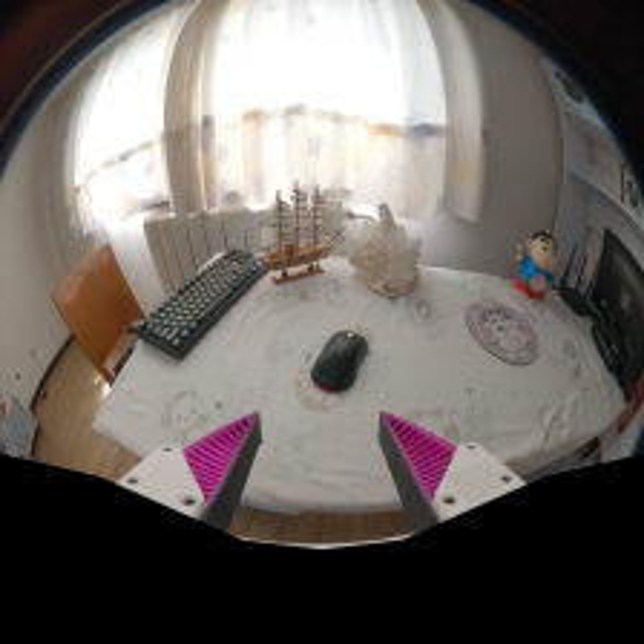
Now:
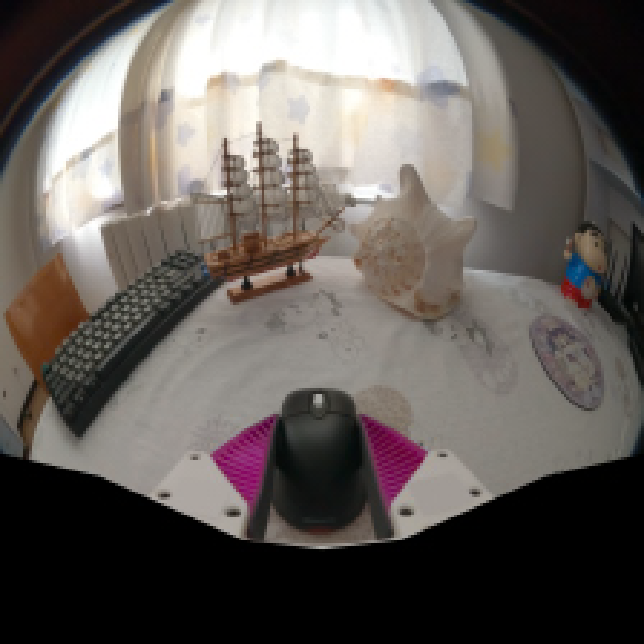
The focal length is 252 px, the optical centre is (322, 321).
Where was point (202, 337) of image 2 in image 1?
[261, 302]
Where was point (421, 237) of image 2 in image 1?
[388, 249]
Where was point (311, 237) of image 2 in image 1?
[324, 246]
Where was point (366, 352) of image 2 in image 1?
[353, 311]
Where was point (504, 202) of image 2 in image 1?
[471, 215]
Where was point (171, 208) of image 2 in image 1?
[213, 213]
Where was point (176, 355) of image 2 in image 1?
[247, 311]
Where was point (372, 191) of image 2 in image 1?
[367, 208]
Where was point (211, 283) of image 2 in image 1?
[262, 271]
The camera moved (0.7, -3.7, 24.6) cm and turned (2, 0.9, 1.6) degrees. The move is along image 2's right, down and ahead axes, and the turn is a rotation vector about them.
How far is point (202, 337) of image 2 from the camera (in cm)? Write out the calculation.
Same point in image 1: (261, 302)
Lens distortion: too large to triangulate
Depth by eye: about 28.5 cm
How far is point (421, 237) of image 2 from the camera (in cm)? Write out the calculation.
Same point in image 1: (388, 249)
Lens distortion: too large to triangulate
Depth by eye: about 29.3 cm
